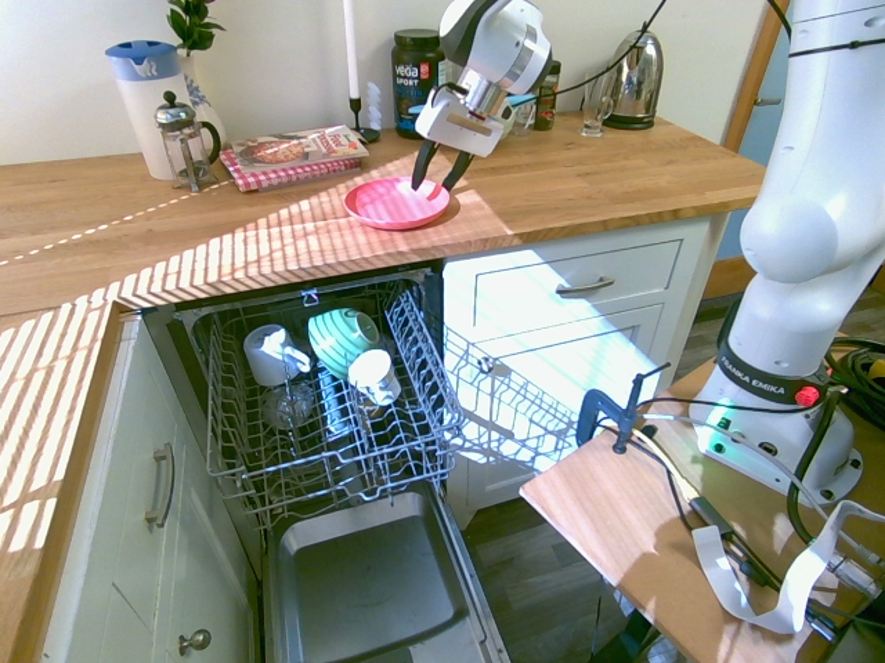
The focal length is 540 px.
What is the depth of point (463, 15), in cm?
76.3
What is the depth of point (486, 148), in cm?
104.0
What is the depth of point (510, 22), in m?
0.793
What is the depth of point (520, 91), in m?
0.857
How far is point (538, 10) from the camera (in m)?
0.864
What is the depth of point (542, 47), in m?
0.815
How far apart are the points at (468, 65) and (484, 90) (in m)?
0.093
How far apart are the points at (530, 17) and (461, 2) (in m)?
0.130
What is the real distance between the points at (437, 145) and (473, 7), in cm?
24.5
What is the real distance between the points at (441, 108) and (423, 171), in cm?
12.0
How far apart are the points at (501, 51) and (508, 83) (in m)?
0.054
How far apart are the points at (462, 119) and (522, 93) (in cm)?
12.6
